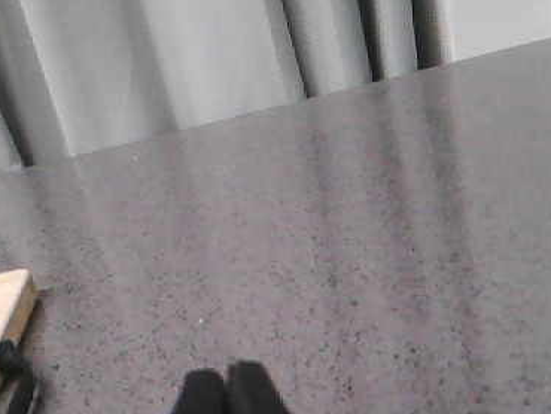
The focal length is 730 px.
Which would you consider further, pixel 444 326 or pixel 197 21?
pixel 197 21

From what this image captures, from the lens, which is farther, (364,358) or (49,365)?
(49,365)

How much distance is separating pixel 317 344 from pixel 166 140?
1.432ft

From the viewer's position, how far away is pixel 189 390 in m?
0.10

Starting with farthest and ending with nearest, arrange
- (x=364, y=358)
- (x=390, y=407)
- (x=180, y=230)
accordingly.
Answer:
1. (x=180, y=230)
2. (x=364, y=358)
3. (x=390, y=407)

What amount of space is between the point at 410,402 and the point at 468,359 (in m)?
0.03

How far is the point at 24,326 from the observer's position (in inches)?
15.34

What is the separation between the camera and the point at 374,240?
40.8cm

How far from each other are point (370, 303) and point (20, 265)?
26.0cm

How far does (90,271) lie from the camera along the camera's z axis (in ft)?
1.48

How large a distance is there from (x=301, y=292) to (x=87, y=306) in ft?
0.41

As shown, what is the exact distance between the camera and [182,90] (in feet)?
2.42

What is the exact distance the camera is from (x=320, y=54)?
2.416 ft

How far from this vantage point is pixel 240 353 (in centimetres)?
32.6

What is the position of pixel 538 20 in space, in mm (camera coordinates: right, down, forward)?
(258, -184, 746)

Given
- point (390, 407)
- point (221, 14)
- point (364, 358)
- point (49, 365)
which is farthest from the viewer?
point (221, 14)

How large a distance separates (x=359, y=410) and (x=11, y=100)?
1.871 ft

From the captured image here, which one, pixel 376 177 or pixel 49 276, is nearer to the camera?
pixel 49 276

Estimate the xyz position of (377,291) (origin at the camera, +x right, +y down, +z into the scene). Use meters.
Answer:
(0.049, 0.040, 0.354)

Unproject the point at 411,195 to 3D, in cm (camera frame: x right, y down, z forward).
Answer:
(8.4, -0.7, 45.7)

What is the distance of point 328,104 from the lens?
706 millimetres

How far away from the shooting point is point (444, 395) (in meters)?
0.27

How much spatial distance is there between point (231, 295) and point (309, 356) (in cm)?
8.0
